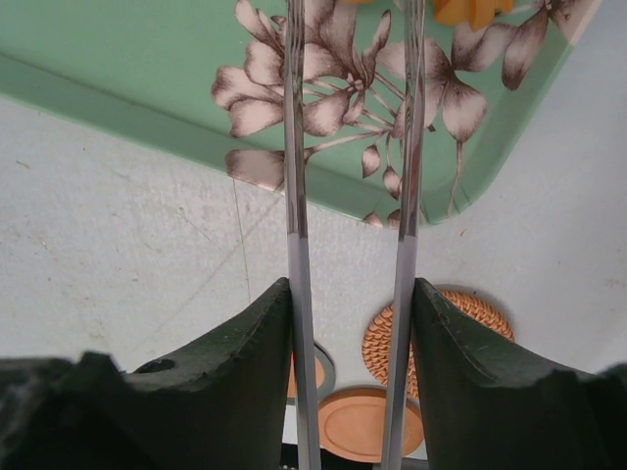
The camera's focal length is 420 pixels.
In camera coordinates, pixel column 519, row 350 has a depth of eight centimetres.
From the lens, pixel column 266, row 65 is about nineteen centimetres away.
In camera coordinates, pixel column 236, row 279 has a depth of twenty-seven centimetres.
Between pixel column 198, row 64 and pixel column 115, row 435, the one lying at greater depth is pixel column 198, row 64.
